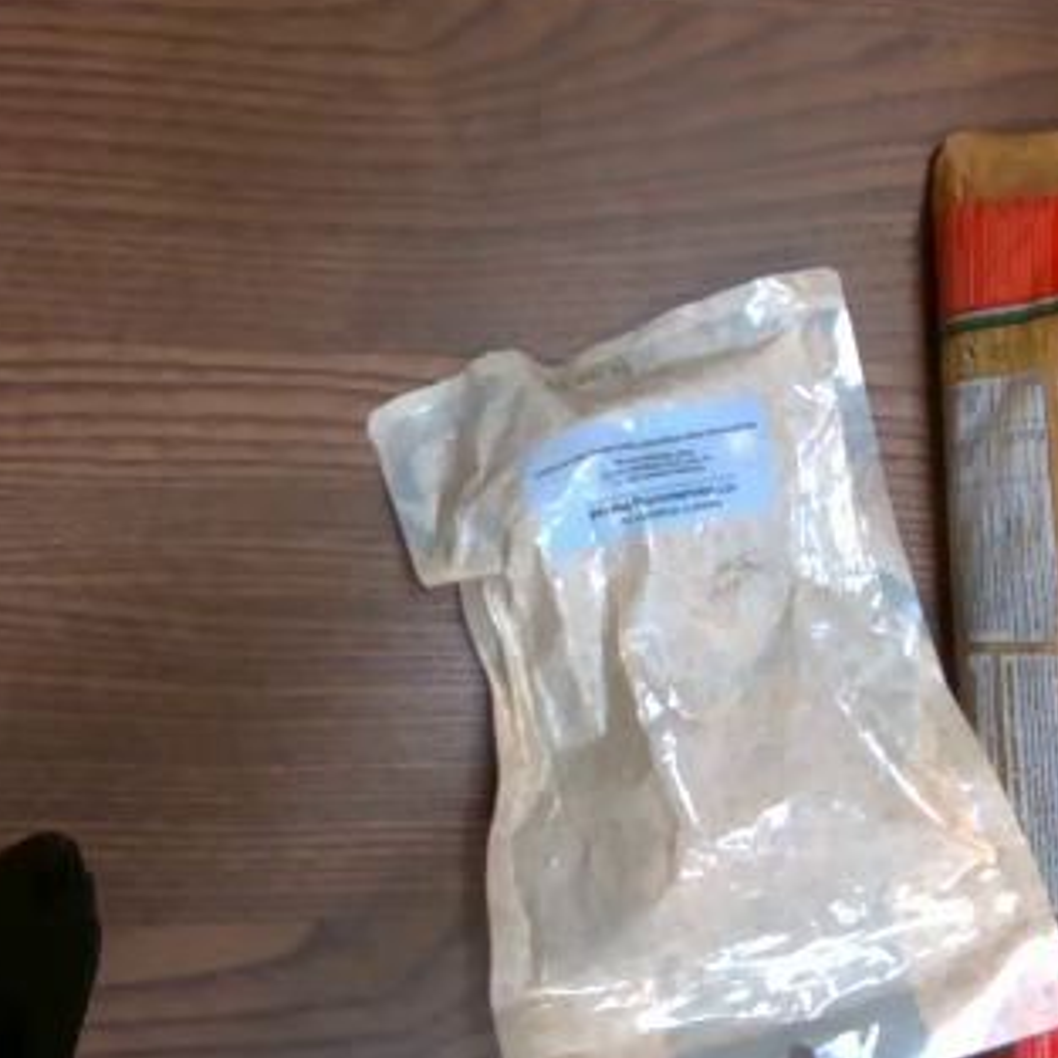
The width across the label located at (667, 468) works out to 3.2 cm.
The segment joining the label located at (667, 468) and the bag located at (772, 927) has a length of 12.9 cm.
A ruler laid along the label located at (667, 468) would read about 7.2 cm.
